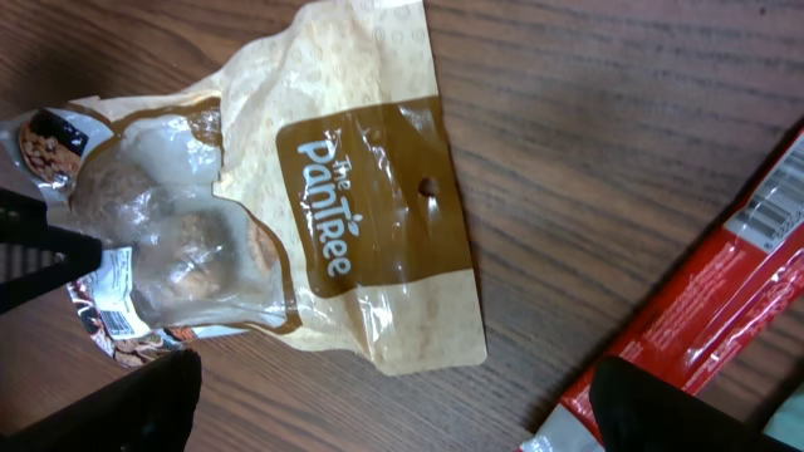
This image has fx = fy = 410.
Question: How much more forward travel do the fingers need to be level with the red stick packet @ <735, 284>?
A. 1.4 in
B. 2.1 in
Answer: A

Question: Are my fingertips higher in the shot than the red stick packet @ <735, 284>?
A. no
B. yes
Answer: A

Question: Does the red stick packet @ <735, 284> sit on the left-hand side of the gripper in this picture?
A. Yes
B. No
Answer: B

